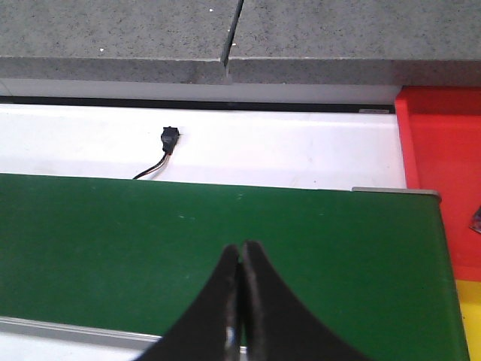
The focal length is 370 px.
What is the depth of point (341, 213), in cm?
34.3
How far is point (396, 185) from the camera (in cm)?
43.4
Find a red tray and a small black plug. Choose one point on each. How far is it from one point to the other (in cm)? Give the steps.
Red tray: pixel (438, 118), depth: about 48.5 cm
Small black plug: pixel (170, 134), depth: about 50.6 cm
Difference in the image plane: about 35.2 cm
Depth difference = 50.6 - 48.5 = 2.1 cm
Distance = sqrt(difference in the image plane^2 + depth difference^2) = sqrt(35.2^2 + 2.1^2) = 35.3 cm
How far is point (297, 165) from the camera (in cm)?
46.7
